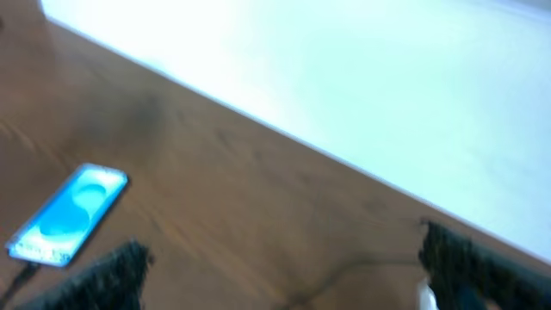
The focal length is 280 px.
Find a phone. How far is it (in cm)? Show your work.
Pixel: (46, 242)
Opposite edges: (30, 260), (116, 170)
Apparent span = sqrt((116 - 30)^2 + (260 - 170)^2) = 124 px
Actual span: about 16.5 cm
Distance = focal length * actual span / apparent span = 280 * 16.5 / 124 = 37.3 cm
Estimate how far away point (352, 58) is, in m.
0.504
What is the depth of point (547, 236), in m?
0.510
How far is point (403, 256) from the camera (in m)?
0.465
